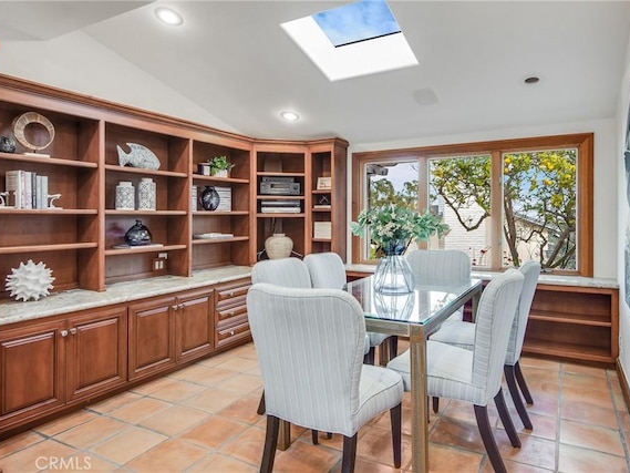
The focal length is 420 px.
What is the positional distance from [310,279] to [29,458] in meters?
1.95

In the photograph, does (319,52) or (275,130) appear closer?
(319,52)

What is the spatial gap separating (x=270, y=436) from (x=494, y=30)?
2811 mm

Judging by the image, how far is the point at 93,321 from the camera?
2.85 metres

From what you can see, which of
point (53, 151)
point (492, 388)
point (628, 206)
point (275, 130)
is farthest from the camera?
point (275, 130)

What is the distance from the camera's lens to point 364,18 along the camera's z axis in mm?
3308

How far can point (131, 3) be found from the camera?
8.12 feet

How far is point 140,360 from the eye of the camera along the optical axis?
3.18 meters

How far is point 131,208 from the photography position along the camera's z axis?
352 cm

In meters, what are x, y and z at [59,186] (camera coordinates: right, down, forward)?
(-1.94, -0.38, 3.24)

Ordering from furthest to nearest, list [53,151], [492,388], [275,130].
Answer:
1. [275,130]
2. [53,151]
3. [492,388]

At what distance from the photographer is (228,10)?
9.48ft

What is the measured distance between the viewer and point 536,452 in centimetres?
223

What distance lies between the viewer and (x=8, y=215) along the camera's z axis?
2.97m

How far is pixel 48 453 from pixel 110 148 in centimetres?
234

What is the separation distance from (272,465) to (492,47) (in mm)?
2966

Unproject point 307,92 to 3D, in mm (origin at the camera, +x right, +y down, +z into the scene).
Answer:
(-69, -1324, 3858)

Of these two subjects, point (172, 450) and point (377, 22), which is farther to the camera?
point (377, 22)

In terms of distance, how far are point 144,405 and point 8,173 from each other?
1800 mm

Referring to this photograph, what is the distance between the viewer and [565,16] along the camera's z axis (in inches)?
100

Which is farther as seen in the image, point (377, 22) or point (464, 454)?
point (377, 22)

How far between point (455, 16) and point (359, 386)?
2.36 m

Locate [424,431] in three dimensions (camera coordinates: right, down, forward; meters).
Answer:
(0.50, 0.89, 1.91)
